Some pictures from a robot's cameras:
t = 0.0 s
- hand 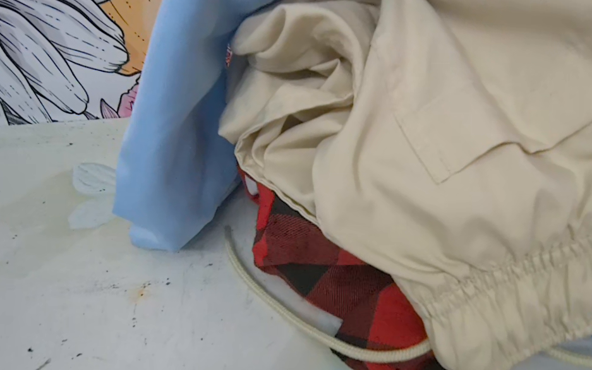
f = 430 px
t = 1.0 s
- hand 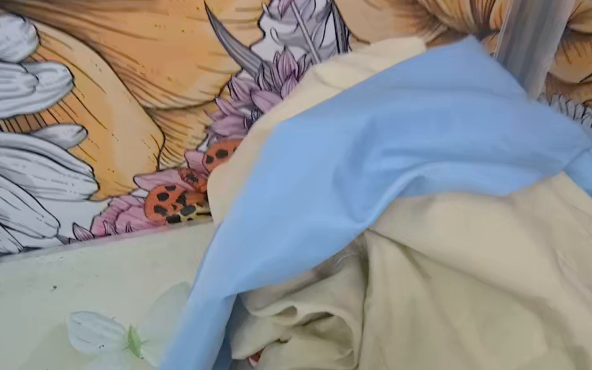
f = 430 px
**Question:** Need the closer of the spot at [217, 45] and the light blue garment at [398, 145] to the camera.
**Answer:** light blue garment at [398, 145]

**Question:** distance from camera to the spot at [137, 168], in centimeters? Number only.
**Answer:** 42.6

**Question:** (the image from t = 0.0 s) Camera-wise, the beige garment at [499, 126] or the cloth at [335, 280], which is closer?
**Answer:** beige garment

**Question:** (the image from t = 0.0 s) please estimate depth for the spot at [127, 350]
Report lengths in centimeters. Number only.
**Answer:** 23.2

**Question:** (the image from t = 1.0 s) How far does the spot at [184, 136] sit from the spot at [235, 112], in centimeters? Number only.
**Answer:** 5.3

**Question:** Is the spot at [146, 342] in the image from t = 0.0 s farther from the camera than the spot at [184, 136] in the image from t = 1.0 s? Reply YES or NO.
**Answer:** NO.

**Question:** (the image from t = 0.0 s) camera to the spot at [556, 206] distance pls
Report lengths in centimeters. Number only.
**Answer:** 15.6

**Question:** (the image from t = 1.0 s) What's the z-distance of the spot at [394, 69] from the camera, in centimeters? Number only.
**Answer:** 24.9

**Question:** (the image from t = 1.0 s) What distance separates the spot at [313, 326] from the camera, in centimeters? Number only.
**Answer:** 23.2

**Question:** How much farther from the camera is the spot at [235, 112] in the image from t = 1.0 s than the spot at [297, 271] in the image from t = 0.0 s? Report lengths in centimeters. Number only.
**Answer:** 18.0

